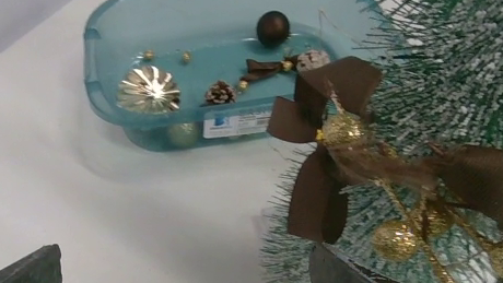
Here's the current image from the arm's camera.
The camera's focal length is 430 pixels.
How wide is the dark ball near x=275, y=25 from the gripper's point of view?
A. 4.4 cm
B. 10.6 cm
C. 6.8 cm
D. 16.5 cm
A
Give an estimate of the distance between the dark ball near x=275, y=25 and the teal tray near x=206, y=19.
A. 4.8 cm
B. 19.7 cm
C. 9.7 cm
C
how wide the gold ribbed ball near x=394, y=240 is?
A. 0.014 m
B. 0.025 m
A
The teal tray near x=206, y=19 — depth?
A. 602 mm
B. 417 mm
A
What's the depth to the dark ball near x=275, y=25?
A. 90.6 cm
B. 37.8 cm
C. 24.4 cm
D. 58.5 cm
D
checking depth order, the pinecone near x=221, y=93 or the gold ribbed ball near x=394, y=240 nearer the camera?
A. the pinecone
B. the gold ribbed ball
B
